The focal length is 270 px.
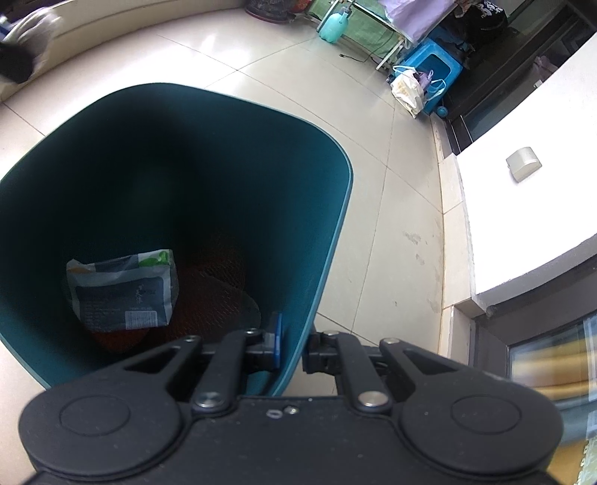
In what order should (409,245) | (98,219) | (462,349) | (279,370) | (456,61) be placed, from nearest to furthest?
1. (279,370)
2. (98,219)
3. (462,349)
4. (409,245)
5. (456,61)

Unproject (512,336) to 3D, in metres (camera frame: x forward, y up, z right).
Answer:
(0.480, -0.195, 0.510)

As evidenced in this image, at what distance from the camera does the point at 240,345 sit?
8.9 cm

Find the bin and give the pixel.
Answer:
(328, 239)

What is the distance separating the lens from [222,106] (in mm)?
188

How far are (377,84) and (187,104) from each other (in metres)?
1.431

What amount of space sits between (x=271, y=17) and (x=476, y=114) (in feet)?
4.309

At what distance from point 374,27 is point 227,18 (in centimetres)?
103.3

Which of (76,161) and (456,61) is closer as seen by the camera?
(76,161)

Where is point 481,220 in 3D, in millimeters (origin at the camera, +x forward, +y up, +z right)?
(697, 97, 564)

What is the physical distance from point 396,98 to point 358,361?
156.6 cm

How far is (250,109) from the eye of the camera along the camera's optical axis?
0.185 m

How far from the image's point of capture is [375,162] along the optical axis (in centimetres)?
80.7

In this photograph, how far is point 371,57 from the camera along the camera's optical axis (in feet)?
4.834

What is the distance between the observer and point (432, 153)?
44.57 inches

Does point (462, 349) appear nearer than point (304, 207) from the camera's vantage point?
No

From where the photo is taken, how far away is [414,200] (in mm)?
818

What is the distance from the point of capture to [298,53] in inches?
39.36
